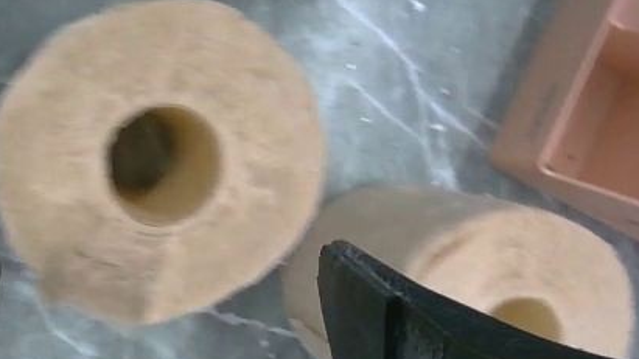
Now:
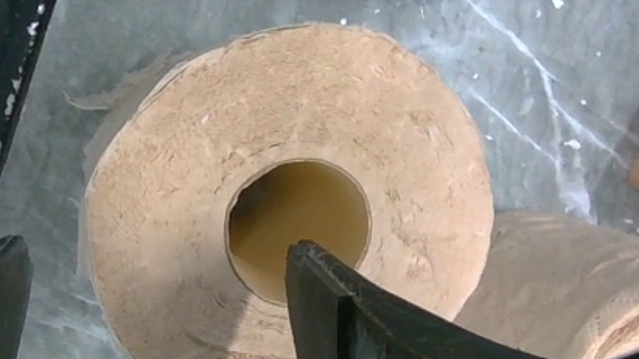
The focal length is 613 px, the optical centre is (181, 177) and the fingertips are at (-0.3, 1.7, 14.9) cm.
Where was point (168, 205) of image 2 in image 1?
[57, 139]
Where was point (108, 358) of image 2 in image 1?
[29, 311]
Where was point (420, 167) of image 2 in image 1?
[262, 114]
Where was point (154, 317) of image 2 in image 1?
[45, 233]
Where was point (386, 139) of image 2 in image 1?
[233, 90]
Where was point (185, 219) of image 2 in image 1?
[71, 151]
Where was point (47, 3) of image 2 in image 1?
out of view
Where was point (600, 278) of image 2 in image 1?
[430, 219]
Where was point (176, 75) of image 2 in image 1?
[63, 35]
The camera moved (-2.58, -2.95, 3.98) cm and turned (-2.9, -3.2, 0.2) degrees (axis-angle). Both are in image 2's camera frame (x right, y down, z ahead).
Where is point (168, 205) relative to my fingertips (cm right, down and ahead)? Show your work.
Match in image 1: (57, 139)
Lens distortion: small
With the camera's turn undone = (57, 139) rotated by (2.9, 3.2, -0.2) degrees = (92, 109)
Parallax in y = 109 - 205 = -96 px
Pixels from centre = 109 - 177 = -68 px
Depth = (focal length · move down - pixels from centre · move ahead) / parallax = (613 · (-2.95) - (-68) · 3.98) / (-96) = (-1808.35 - (-270.64)) / (-96) = -1537.71 / (-96) = 16.0 cm
Right of the camera = (x - centre x) · depth / focal length = (168 - 181) · 16.0 / 613 = -0.3 cm
Down from the camera = (y - centre y) · depth / focal length = (205 - 177) · 16.0 / 613 = 0.7 cm
From the fingertips = (right, down, depth) - fingertips = (-0.3, 0.7, 16.0) - (-0.3, 1.7, 14.9) = (0.0, -1.0, 1.1) cm
Between the fingers? maybe
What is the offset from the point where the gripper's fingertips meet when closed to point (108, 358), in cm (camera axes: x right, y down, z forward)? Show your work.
Match in image 1: (29, 311)
Lens distortion: small
With the camera's turn undone = (29, 311) rotated by (2.9, 3.2, -0.2) degrees = (67, 278)
Parallax in y = 278 - 358 = -80 px
Pixels from centre = 278 - 177 = 101 px
Depth = (focal length · move down - pixels from centre · move ahead) / parallax = (613 · (-2.95) - 101 · 3.98) / (-80) = (-1808.35 - 401.98) / (-80) = -2210.33 / (-80) = 27.6 cm
Right of the camera = (x - centre x) · depth / focal length = (108 - 181) · 27.6 / 613 = -3.3 cm
Down from the camera = (y - centre y) · depth / focal length = (358 - 177) · 27.6 / 613 = 8.1 cm
From the fingertips = (right, down, depth) - fingertips = (-3.3, 8.1, 27.6) - (-0.3, 1.7, 14.9) = (-3.0, 6.4, 12.7) cm
Between the fingers? no
